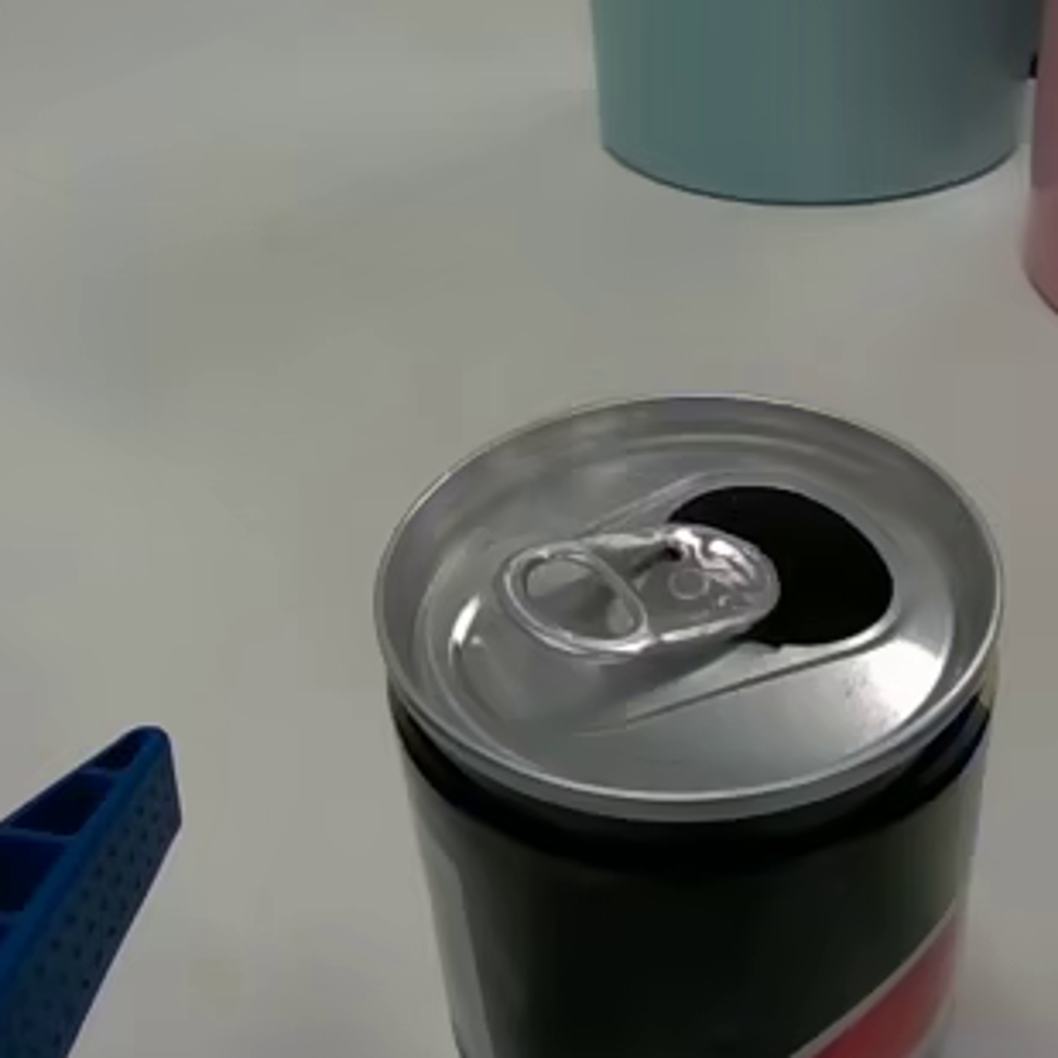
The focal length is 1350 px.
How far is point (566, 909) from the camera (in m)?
0.100
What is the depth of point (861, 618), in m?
0.111
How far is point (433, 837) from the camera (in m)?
0.109
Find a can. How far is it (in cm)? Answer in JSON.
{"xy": [693, 912], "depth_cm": 9.8}
